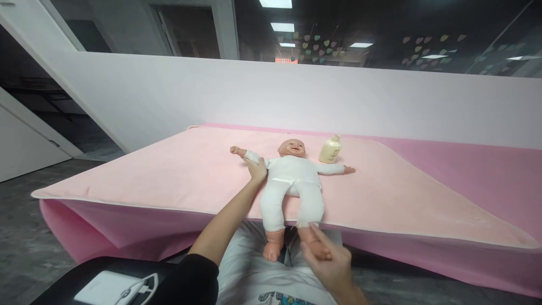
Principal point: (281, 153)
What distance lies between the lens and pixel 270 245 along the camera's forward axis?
289 millimetres

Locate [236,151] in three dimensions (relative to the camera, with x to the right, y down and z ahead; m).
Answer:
(-0.159, -0.009, 0.469)

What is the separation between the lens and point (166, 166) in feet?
1.64

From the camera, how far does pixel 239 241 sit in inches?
17.98

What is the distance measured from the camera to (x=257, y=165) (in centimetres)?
45.1

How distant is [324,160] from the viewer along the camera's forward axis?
583 mm

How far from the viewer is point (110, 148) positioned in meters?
1.53

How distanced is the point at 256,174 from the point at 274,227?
191 millimetres

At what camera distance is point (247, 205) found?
0.35 m

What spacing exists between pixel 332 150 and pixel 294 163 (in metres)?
0.19

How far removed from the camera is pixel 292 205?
370 millimetres

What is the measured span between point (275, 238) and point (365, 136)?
1.03 m

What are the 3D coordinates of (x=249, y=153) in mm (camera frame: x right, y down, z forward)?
(-116, 1, 486)

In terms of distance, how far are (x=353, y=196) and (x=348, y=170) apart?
0.16 m

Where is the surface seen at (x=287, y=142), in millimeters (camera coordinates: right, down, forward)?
(25, -57, 555)

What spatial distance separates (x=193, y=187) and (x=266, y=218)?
0.889ft

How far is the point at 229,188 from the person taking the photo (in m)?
0.42

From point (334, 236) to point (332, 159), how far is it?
0.41 metres
